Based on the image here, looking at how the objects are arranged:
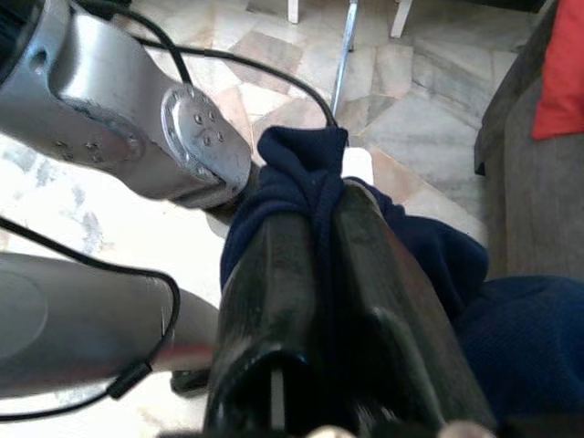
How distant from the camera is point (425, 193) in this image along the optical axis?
982 mm

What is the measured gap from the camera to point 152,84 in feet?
0.608

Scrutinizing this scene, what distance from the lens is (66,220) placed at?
3.318 ft

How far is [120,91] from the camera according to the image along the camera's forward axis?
167mm

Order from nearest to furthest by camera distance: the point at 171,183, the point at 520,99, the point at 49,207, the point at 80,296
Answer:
the point at 171,183 → the point at 80,296 → the point at 520,99 → the point at 49,207

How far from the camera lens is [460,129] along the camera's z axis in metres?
1.086

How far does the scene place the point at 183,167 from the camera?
0.199 m

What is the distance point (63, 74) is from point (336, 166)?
129 mm

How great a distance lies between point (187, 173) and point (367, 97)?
42.79 inches

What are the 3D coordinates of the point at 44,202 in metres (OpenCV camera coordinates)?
(-0.704, -0.034, 1.050)

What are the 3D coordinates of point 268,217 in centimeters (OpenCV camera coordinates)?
(-0.4, 0.1, 7.3)

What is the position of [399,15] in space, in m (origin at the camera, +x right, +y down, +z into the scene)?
(0.340, -0.628, 1.162)

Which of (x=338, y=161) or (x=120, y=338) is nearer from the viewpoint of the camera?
(x=338, y=161)

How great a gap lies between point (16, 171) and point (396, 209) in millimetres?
1335

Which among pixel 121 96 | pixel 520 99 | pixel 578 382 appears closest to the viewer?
pixel 578 382

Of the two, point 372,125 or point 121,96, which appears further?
point 372,125

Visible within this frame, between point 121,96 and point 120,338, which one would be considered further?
point 120,338

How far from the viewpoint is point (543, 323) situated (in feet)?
0.255

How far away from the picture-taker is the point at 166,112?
0.628 ft

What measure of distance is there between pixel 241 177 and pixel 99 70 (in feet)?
0.329

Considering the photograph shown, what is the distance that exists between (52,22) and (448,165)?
3.360 feet

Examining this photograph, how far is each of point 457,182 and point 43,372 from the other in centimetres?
98.6

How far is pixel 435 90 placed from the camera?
3.868ft
